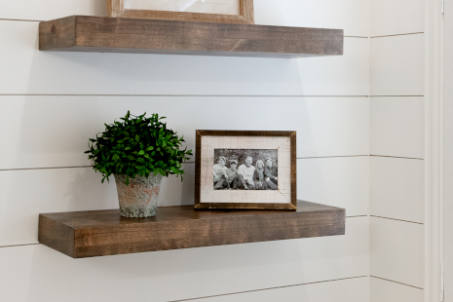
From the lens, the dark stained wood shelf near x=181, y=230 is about 2.3 m away.
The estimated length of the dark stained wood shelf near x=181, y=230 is 0.6 m.
